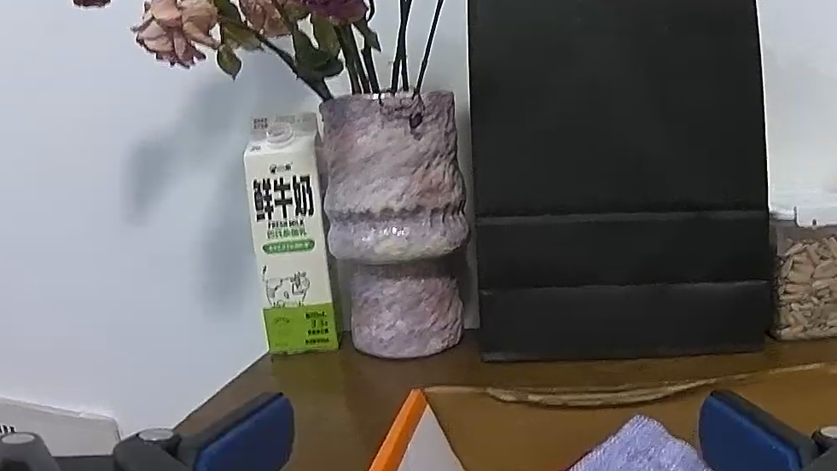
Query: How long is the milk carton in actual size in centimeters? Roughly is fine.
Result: Best guess, 23 cm.
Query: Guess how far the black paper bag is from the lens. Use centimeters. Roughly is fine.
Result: Roughly 53 cm from the viewpoint.
